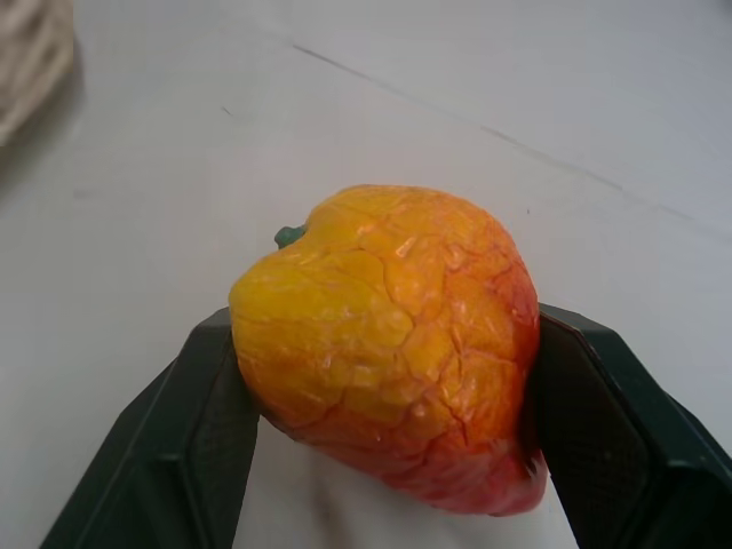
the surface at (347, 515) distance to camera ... 0.097 metres
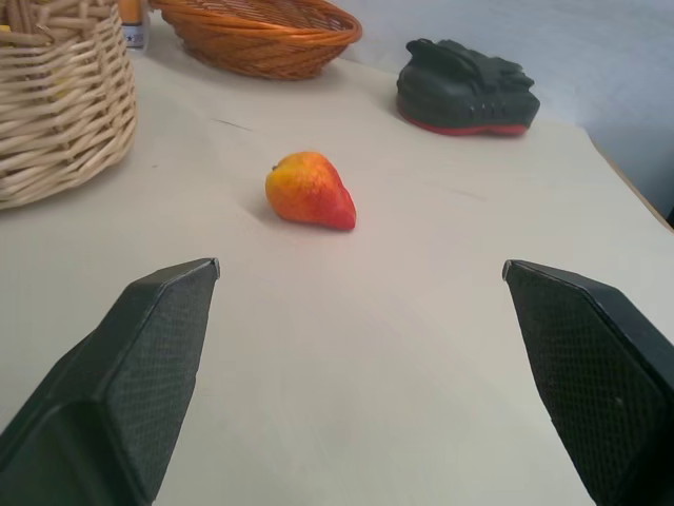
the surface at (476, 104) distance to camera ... 0.480 metres
